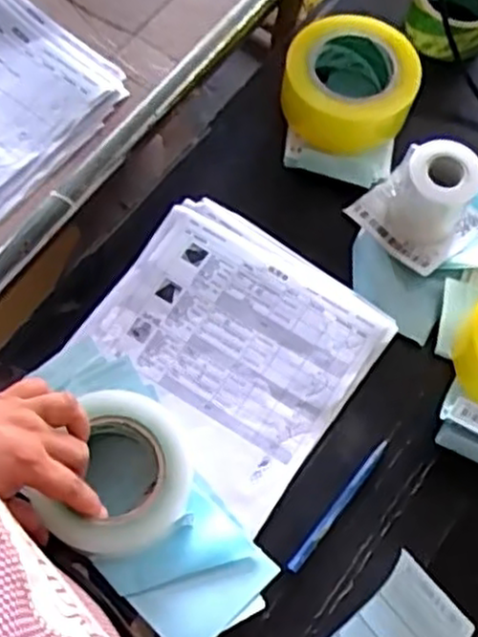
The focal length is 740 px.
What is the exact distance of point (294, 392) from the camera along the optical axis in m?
0.62

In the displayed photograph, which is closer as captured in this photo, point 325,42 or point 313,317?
point 313,317

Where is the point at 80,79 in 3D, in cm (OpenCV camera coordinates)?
(-14.2, -21.1, 68.5)

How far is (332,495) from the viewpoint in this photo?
0.58 m

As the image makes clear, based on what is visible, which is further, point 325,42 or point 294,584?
point 325,42

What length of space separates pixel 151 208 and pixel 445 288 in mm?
278

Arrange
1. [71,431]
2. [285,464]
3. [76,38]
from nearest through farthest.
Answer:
[71,431] < [285,464] < [76,38]

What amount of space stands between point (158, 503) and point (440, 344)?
0.29 meters

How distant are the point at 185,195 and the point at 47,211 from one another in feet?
0.46

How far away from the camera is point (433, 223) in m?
0.68

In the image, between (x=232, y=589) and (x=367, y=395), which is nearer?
(x=232, y=589)

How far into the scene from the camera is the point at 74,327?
2.095 ft

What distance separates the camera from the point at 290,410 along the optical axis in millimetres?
619

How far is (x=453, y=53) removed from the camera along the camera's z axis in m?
0.81

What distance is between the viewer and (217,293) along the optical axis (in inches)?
25.87

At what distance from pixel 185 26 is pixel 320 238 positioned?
235mm

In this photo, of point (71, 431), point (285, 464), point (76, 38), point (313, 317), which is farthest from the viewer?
point (76, 38)

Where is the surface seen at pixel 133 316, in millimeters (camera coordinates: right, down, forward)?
(-92, -1, 641)

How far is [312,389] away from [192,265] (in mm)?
153

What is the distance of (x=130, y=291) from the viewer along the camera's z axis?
648mm

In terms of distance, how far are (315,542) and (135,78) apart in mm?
452

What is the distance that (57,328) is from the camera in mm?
636

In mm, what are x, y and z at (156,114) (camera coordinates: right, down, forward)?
(-71, -171, 648)
